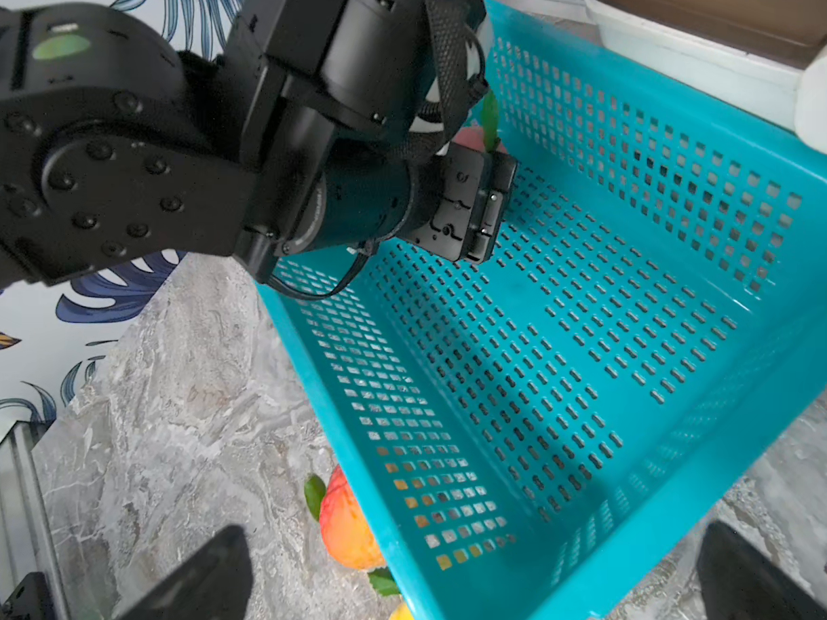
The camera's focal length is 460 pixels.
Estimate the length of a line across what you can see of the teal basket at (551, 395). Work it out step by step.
Physical span ≈ 26.4 cm
Edges: (379, 545), (729, 105)
Apparent span = √((729 - 379)² + (545 - 105)²) = 562 px
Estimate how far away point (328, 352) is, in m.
0.298
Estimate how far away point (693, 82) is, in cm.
24.3
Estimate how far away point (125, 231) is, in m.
0.170
